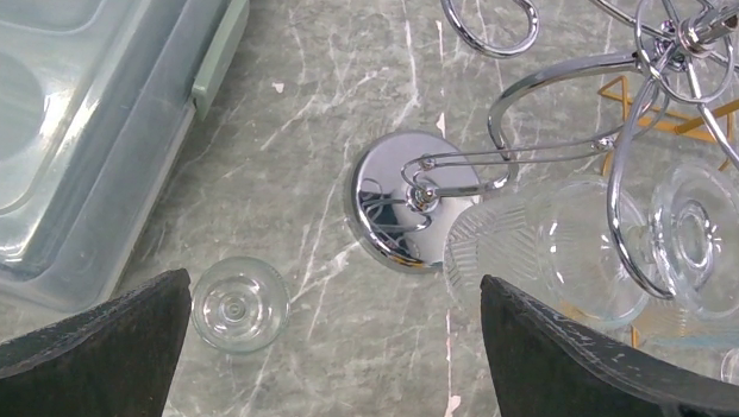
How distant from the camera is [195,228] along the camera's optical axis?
1.510ft

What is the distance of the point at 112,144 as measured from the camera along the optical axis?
28.7 cm

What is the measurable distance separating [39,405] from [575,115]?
2.102 feet

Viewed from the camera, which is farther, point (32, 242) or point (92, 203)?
point (92, 203)

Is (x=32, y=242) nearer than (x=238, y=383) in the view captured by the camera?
Yes

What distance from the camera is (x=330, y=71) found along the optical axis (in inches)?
21.18

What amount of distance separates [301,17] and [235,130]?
0.15 metres

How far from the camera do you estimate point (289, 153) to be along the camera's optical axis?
50.4 cm

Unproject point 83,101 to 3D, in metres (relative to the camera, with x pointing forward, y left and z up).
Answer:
(0.256, 0.145, 0.054)

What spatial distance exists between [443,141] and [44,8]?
376 mm

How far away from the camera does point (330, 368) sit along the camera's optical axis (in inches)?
18.43

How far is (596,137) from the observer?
57.1 centimetres

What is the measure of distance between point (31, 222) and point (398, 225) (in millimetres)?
322

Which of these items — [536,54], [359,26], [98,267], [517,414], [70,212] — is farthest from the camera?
[536,54]

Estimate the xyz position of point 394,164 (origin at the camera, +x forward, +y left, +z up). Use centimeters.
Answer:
(51.6, -2.5, 4.4)

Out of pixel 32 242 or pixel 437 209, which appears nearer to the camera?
pixel 32 242

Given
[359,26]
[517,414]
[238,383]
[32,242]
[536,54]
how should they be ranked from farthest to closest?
1. [536,54]
2. [359,26]
3. [238,383]
4. [32,242]
5. [517,414]

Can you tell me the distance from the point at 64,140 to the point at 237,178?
0.766 ft

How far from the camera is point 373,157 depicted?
1.684 ft

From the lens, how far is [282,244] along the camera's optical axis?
0.48m

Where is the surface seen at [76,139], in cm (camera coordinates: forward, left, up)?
(25.4, 14.8, 3.5)

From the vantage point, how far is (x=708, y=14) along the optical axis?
0.22 m

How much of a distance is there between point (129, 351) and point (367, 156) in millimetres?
418
